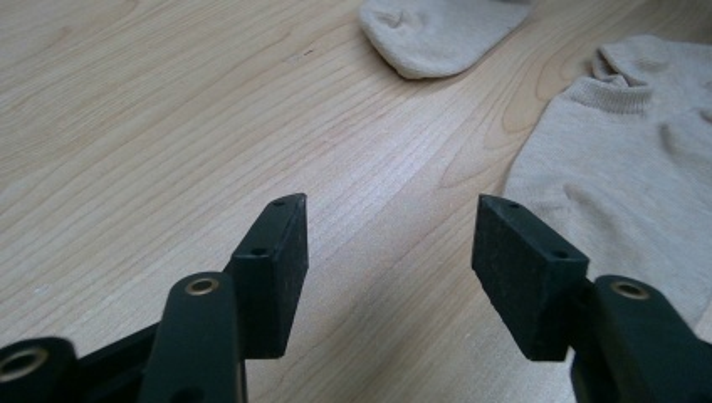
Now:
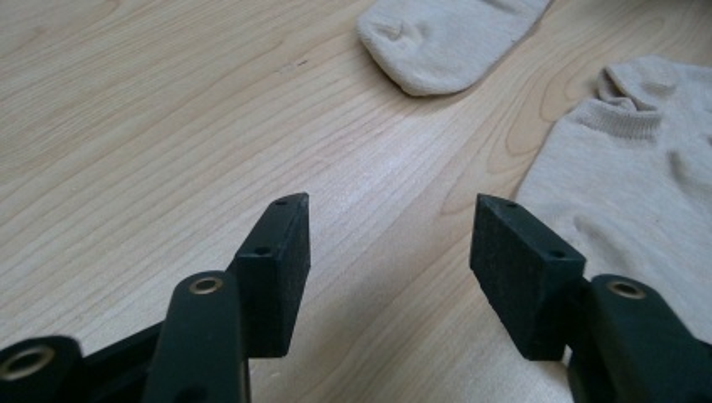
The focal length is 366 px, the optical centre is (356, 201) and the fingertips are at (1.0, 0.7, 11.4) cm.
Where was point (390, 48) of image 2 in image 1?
[389, 35]
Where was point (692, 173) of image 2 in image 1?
[682, 144]
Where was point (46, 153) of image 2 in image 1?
[77, 139]
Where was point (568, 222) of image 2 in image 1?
[558, 190]
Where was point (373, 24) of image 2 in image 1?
[374, 12]
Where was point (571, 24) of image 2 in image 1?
[568, 8]
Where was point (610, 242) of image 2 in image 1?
[598, 208]
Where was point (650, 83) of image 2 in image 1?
[643, 60]
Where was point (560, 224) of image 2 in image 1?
[550, 192]
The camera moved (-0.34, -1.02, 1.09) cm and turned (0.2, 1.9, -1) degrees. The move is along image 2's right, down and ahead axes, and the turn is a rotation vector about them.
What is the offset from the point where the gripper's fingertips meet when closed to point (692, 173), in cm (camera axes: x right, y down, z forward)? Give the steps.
Same point in image 1: (682, 144)
Lens distortion: small
With the camera's turn undone = (682, 144) rotated by (-0.2, -1.9, 1) degrees = (662, 152)
Shift in x = 662 - 692 = -30 px
Pixels from centre = 662 - 356 = 306 px
Depth = (focal length * move right - pixels from centre * move ahead) / shift = (366 * (-0.34) - 306 * 1.09) / (-30) = (-124.44 - 333.54) / (-30) = -457.98 / (-30) = 15.3 cm
Right of the camera ≈ 14.2 cm
Down from the camera ≈ -1.2 cm
From the fingertips = (right, down, depth) - fingertips = (14.2, -1.2, 15.3) - (1.0, 0.7, 11.4) = (13.2, -1.9, 3.9) cm
Between the fingers? no
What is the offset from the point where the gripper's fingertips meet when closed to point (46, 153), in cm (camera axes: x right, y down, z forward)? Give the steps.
Same point in image 1: (77, 139)
Lens distortion: small
With the camera's turn undone = (77, 139) rotated by (-0.2, -1.9, 1) degrees = (59, 134)
Shift in y = 134 - 153 = -19 px
Pixels from centre = 134 - 201 = -67 px
Depth = (focal length * move down - pixels from centre * move ahead) / shift = (366 * (-1.02) - (-67) * 1.09) / (-19) = (-373.32 - (-73.03)) / (-19) = -300.29 / (-19) = 15.8 cm
Right of the camera ≈ -13.6 cm
Down from the camera ≈ -2.1 cm
From the fingertips = (right, down, depth) - fingertips = (-13.6, -2.1, 15.8) - (1.0, 0.7, 11.4) = (-14.6, -2.8, 4.4) cm
Between the fingers? no
